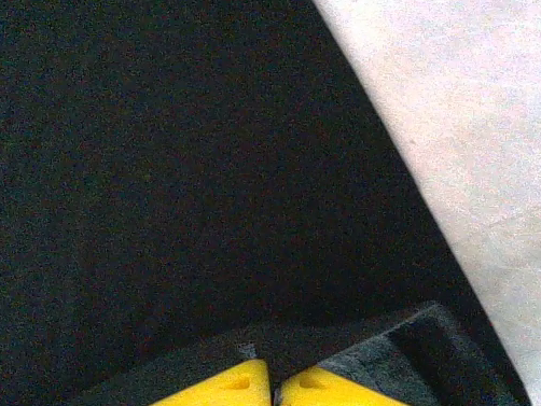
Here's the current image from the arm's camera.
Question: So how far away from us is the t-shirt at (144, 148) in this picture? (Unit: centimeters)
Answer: 20.1

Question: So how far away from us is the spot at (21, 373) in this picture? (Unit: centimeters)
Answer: 27.1

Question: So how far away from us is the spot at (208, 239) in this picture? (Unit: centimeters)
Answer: 19.1

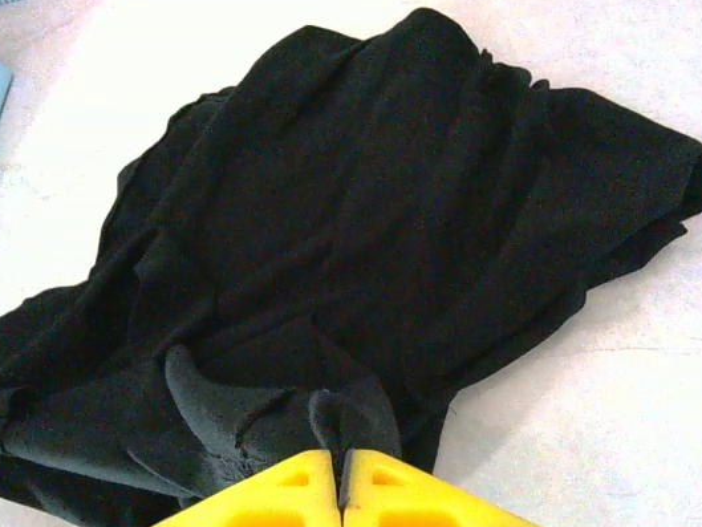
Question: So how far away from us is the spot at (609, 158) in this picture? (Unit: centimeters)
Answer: 28.3

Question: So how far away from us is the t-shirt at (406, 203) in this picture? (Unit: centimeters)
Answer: 30.5

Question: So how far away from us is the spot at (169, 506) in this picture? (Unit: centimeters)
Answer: 29.4

